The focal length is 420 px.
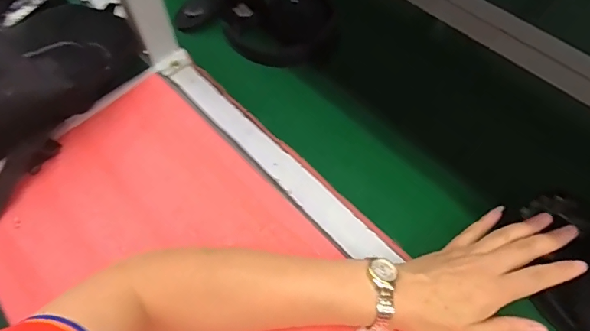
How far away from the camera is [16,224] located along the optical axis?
0.443 m

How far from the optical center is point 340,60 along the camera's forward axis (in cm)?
58.0

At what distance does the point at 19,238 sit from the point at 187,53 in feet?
0.984

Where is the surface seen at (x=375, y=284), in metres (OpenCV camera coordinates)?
(0.065, 0.096, 0.345)

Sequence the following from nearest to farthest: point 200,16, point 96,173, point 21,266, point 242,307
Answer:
point 242,307, point 21,266, point 96,173, point 200,16

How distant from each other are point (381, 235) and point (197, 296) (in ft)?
0.638

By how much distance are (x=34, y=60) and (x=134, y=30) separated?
0.125m

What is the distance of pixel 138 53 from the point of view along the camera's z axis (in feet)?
1.802

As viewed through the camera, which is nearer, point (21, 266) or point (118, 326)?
point (118, 326)

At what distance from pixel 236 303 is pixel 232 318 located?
13 millimetres

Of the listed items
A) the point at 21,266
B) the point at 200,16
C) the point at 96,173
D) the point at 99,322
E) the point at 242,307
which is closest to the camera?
the point at 99,322

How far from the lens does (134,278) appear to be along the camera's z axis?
331mm

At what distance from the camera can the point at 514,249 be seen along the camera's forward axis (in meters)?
0.357

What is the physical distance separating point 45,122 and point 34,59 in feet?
0.238

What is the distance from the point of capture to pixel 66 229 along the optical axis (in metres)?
0.440

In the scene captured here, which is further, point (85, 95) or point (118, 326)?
point (85, 95)

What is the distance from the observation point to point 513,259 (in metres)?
0.351

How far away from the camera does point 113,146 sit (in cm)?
49.2

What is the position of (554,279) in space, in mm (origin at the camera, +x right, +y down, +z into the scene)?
(204, 90, 341)

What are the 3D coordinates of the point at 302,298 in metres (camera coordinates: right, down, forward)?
(0.006, 0.108, 0.346)

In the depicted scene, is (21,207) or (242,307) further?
(21,207)

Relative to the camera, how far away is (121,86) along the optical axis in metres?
0.550

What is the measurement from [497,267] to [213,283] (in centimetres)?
23.1
